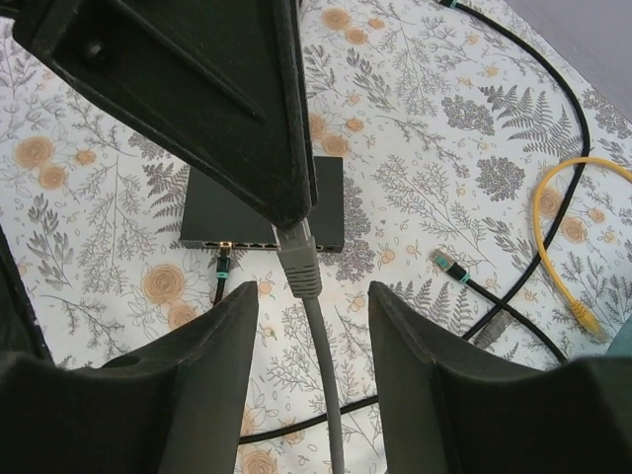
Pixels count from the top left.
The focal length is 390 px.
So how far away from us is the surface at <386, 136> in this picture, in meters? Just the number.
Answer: 0.457
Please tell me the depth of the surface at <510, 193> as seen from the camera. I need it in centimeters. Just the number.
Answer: 44.1
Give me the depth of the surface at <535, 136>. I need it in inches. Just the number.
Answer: 18.6
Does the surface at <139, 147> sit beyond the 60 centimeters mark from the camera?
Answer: No
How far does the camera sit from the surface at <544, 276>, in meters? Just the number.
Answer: 0.407
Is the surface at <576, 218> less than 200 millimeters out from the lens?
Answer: No
